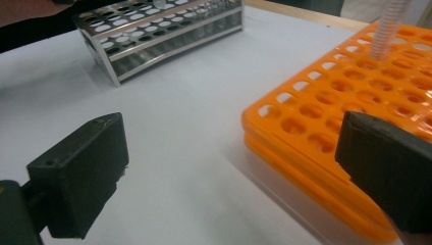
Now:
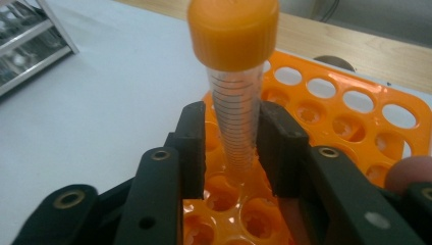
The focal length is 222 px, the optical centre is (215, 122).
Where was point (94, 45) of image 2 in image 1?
[252, 28]
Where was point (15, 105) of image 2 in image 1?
[211, 49]
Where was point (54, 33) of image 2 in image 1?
[238, 15]
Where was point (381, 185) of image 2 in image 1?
out of view
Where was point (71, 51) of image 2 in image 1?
[241, 29]
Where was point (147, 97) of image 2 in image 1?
[292, 54]
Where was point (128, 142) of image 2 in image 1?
[283, 71]
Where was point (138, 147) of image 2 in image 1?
[290, 73]
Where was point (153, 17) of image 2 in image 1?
[290, 19]
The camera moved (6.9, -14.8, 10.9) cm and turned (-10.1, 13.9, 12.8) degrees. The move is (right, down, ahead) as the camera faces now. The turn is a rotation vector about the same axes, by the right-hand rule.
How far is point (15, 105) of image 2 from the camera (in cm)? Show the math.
Same point in image 1: (211, 49)
Lens distortion: small
Corrected for the turn = (211, 49) rotated by (10.1, -13.9, -12.8) degrees = (130, 8)
Parallax in x = 130 - 15 = 115 px
Pixels from centre = 130 - 215 = -85 px
Depth = (focal length * move right - pixels from centre * move ahead) / parallax = (222 * 6.9 - (-85) * 10.9) / 115 = (1531.8 - (-926.5)) / 115 = 2458.3 / 115 = 21.4 cm
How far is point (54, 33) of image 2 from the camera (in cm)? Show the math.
Same point in image 1: (238, 15)
Lens distortion: small
Corrected for the turn = (238, 15) rotated by (10.1, -13.9, -12.8) degrees = (151, -37)
Parallax in x = 151 - 54 = 97 px
Pixels from centre = 151 - 215 = -64 px
Depth = (focal length * move right - pixels from centre * move ahead) / parallax = (222 * 6.9 - (-64) * 10.9) / 97 = (1531.8 - (-697.6)) / 97 = 2229.4 / 97 = 23.0 cm
